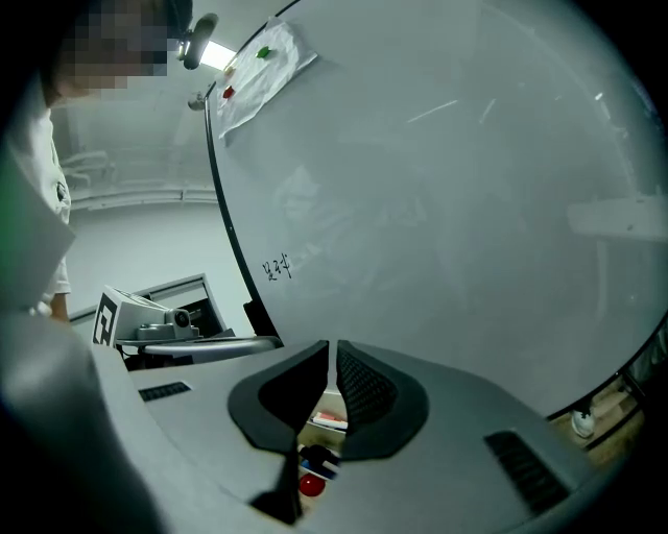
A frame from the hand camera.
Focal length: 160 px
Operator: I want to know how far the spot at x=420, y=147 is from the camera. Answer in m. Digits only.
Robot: 0.093
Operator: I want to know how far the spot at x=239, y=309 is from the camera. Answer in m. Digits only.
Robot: 1.923
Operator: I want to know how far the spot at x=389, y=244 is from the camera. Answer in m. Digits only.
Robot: 0.121
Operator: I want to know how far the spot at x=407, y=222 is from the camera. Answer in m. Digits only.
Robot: 0.111
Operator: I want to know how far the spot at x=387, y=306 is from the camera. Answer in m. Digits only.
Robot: 0.131
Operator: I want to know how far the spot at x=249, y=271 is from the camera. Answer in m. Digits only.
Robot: 0.212
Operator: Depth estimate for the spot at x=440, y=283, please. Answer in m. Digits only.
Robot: 0.107
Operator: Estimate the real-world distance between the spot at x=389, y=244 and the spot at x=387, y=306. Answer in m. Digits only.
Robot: 0.053
